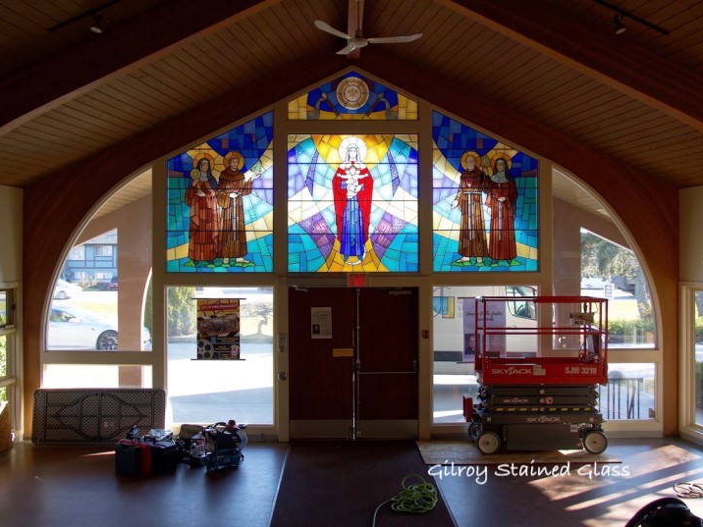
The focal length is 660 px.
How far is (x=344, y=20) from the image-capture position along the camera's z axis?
790 centimetres

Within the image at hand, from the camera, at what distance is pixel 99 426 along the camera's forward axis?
325 inches

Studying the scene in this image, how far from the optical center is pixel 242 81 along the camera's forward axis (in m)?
8.33

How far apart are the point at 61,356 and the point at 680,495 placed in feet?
23.9

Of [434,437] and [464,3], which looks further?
[434,437]

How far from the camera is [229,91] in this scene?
332 inches

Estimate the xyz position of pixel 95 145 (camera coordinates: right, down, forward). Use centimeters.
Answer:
(-313, -144, 811)

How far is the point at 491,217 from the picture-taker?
27.9 ft

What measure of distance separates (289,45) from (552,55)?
3161 mm

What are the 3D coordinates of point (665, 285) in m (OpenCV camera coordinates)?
(4.02, 0.28, 8.43)

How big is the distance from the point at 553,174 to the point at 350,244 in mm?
2779

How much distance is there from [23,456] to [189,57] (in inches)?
197

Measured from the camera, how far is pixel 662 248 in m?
8.44

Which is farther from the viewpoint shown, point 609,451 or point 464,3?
point 609,451

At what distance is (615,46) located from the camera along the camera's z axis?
609 centimetres

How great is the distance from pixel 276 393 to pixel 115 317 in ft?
7.44

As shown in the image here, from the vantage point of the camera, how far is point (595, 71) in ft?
20.2

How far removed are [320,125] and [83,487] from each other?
4.99 meters

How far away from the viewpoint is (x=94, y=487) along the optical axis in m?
6.77

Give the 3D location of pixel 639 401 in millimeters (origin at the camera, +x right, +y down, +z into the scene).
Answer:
(3718, 1786, 8477)
